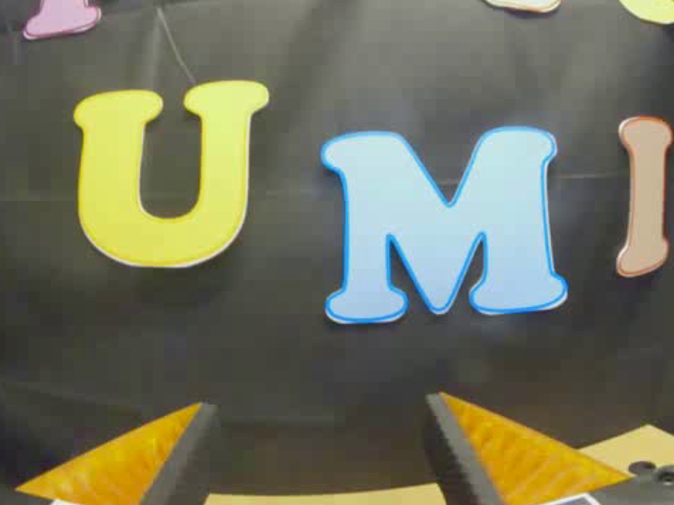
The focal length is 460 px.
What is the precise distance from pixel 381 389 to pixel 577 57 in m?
0.785

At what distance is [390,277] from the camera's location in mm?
718

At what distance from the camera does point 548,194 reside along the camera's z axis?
71.2 cm

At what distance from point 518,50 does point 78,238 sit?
0.938m

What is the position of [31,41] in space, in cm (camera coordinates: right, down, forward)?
(-71.5, -53.4, 76.5)

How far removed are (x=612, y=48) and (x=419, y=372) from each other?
802mm

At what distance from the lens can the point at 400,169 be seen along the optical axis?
2.345 ft

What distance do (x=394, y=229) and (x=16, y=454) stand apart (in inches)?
41.08

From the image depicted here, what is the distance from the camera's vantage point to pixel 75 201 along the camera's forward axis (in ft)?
2.519

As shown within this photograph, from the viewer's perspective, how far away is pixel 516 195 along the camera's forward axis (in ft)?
2.295

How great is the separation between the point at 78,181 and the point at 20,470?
32.37 inches

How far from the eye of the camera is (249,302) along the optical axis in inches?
29.36

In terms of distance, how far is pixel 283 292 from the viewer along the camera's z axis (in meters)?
0.744

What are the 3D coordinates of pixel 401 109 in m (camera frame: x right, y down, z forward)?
(0.115, -0.281, 0.748)

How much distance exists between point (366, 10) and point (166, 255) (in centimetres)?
64.5

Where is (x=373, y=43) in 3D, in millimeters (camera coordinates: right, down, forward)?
(71, -438, 753)

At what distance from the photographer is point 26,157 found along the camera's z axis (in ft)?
2.530

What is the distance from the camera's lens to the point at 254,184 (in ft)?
2.491
